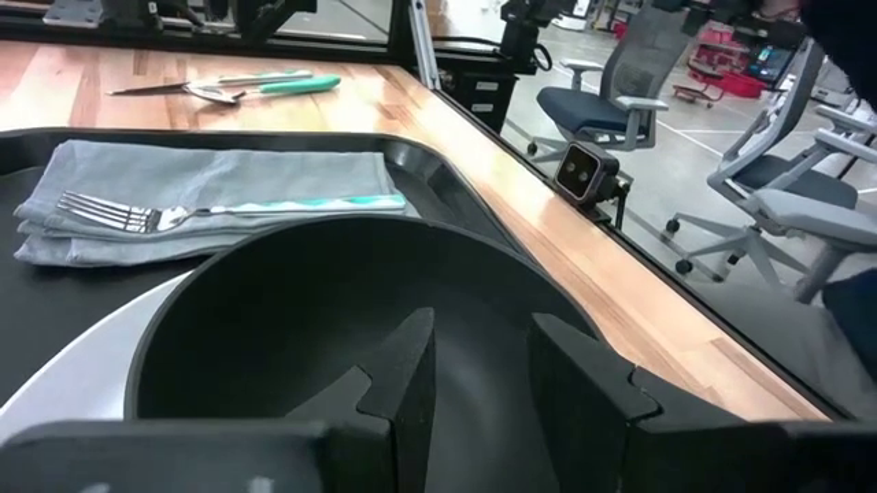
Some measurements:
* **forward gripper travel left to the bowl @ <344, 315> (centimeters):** 8.7
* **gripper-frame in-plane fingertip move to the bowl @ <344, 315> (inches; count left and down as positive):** [+2.2, +1.7]
